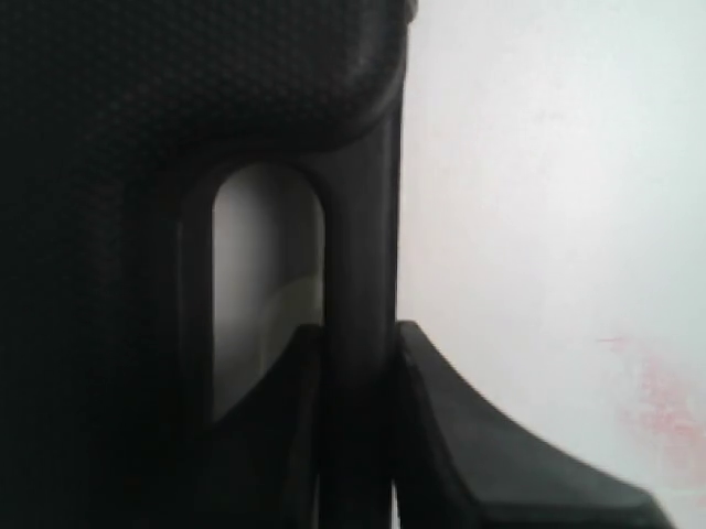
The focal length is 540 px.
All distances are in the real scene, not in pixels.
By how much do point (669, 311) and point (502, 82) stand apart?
7.1 cm

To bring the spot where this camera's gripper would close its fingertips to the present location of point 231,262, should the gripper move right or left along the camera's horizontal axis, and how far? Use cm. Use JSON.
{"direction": "left", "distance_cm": 3.0}

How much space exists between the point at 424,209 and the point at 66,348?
8.1 cm

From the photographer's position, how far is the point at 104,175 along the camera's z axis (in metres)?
0.08

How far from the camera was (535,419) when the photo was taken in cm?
13.8

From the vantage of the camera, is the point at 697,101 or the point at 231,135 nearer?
the point at 231,135

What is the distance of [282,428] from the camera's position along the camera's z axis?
0.07m

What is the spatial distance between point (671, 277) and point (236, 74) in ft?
0.38

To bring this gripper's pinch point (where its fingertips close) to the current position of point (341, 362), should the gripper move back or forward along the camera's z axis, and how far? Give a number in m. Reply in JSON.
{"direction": "back", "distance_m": 0.021}

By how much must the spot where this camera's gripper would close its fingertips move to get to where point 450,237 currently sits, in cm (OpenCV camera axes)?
(2.3, -3.3, 1.3)

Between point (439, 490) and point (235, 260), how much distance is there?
0.269ft

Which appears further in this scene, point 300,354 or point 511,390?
point 511,390

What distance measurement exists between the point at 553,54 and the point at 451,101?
0.03m

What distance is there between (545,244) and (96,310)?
10.0 cm

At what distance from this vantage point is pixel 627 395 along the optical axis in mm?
139

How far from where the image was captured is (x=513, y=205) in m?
0.13

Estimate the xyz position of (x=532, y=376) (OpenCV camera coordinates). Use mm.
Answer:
(45, 34, 137)

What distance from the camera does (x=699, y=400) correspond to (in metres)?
0.14

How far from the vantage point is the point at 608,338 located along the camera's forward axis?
137mm

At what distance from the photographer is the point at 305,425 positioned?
0.248 ft

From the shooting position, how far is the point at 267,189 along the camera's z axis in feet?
0.42

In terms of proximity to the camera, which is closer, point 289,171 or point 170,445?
point 170,445

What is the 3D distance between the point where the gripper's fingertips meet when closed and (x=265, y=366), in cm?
2.6

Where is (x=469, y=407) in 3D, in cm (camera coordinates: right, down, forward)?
(1.8, 2.5, 8.1)

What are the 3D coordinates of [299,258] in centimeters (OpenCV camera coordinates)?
(-1.2, 0.4, 13.0)
